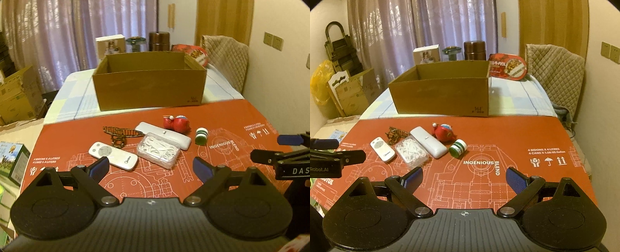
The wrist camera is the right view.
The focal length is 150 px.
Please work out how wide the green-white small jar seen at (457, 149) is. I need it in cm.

around 4.2 cm

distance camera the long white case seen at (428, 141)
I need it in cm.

around 35.6 cm

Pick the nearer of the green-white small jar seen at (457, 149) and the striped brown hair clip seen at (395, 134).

the green-white small jar

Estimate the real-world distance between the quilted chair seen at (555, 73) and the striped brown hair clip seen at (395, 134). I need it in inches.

around 33.2 in

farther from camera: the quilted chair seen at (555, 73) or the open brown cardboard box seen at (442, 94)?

the quilted chair

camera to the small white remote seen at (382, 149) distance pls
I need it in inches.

around 13.7 in

